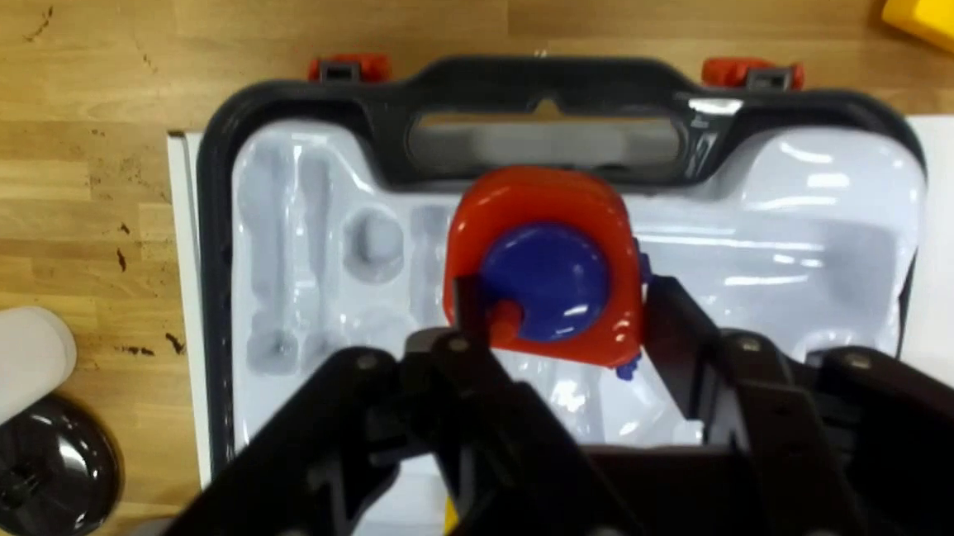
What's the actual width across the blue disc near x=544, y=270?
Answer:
3.3 cm
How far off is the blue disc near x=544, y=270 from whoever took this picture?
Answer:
That's 15.6 cm.
